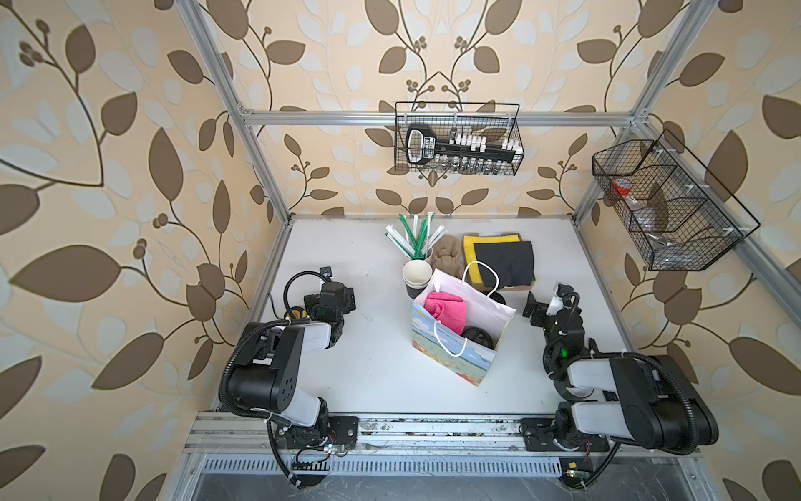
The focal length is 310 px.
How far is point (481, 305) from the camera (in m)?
0.756
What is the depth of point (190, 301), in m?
0.745
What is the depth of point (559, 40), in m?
0.787
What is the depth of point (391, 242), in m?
0.912
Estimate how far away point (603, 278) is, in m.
1.100
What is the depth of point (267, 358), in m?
0.514
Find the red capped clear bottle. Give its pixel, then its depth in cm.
(620, 184), 88.2 cm
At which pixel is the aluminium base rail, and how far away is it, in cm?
(382, 436), 76.3 cm
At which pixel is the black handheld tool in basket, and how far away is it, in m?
(422, 147), 0.860 m
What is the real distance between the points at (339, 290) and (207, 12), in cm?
75.5
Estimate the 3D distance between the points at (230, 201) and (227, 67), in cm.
36.6
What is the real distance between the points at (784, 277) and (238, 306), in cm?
129.8
